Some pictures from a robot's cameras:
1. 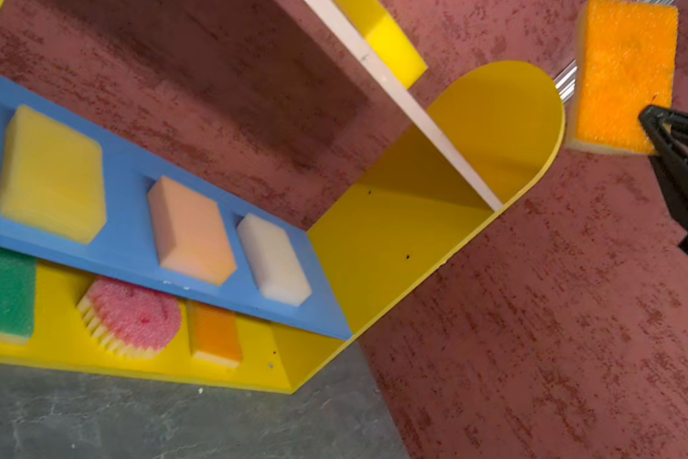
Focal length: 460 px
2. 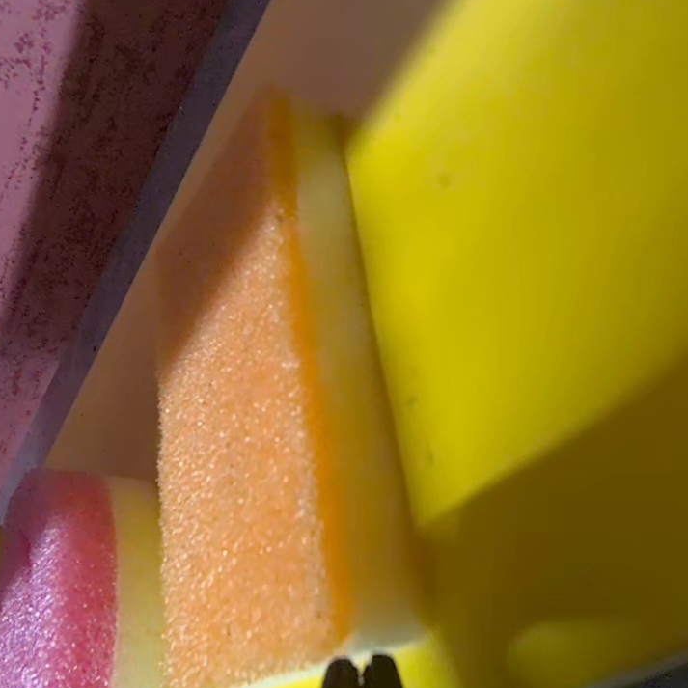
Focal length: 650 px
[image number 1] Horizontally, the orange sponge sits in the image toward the right.
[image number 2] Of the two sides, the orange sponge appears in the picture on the left.
